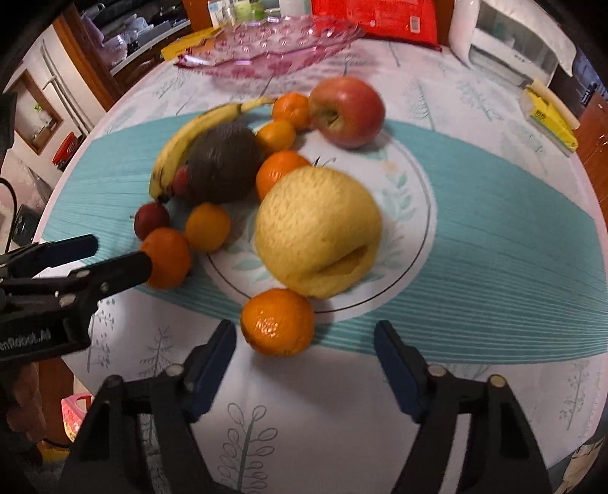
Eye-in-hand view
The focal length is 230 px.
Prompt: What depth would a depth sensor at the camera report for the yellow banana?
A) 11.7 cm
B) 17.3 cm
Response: B) 17.3 cm

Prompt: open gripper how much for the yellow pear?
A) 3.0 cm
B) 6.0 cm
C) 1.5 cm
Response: B) 6.0 cm

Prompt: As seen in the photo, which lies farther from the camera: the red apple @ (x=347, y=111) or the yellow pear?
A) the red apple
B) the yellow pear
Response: A) the red apple

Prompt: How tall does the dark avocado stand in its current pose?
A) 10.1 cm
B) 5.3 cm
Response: B) 5.3 cm

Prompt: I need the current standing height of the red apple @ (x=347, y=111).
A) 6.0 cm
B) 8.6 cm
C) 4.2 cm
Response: A) 6.0 cm

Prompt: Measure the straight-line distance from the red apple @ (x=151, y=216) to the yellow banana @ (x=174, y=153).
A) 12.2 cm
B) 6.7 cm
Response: B) 6.7 cm

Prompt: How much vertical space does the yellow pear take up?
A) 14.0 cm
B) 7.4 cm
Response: B) 7.4 cm

